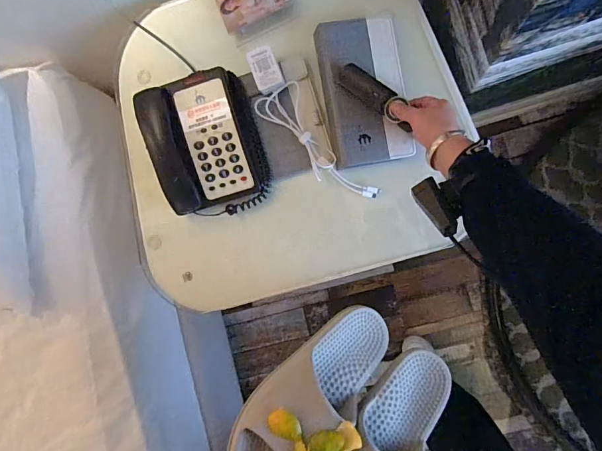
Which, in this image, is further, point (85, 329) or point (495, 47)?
point (85, 329)

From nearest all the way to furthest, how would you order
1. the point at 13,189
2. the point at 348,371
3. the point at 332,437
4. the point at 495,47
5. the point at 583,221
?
the point at 332,437
the point at 348,371
the point at 495,47
the point at 13,189
the point at 583,221

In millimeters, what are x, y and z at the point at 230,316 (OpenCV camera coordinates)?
(-208, 272, 1211)

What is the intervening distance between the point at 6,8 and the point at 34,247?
43.4 centimetres

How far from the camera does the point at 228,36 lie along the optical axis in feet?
2.13

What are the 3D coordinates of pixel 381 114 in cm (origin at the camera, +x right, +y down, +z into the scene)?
(12.3, -16.9, 57.2)

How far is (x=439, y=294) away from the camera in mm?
1139

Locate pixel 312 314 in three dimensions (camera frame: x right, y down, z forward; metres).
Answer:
(0.039, 0.265, 1.196)

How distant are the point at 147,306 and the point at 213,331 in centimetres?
25.5

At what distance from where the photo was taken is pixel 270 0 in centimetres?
62.7

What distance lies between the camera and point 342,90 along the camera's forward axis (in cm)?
58.6

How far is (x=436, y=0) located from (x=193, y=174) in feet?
2.05

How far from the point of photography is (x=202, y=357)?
1.02 meters

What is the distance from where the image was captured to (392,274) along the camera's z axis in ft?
3.79

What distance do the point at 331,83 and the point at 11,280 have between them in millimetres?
671

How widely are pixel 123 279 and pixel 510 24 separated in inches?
32.76

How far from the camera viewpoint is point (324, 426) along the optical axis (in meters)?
0.47

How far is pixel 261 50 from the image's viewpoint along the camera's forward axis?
1.997ft

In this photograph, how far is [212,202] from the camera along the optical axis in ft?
2.13

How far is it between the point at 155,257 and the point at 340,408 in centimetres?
39.1

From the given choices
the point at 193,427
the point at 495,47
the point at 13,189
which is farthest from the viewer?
the point at 193,427

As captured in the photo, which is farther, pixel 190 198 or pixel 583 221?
pixel 583 221

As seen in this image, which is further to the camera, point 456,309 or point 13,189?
point 456,309
